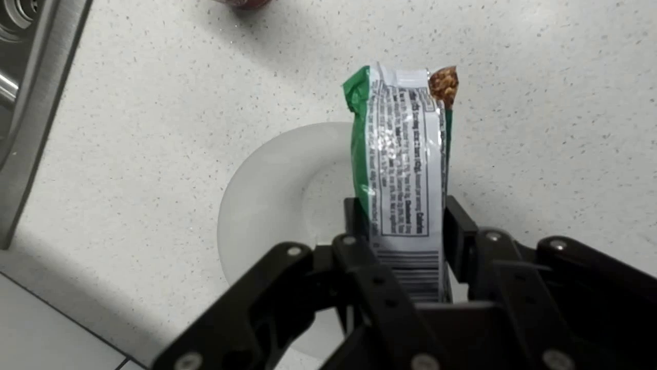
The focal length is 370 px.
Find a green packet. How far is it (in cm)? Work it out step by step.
Pixel: (400, 100)
Endpoints: (353, 181), (446, 184)
Size in pixels = sqrt((446 - 353)^2 + (184 - 181)^2) = 93 px
Physical size ≈ 3.8 cm
Depth = focal length * physical size / size in pixels = 370 * 3.8 / 93 = 15.1 cm
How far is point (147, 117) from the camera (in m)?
0.378
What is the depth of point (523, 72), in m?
0.303
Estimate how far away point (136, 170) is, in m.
0.398
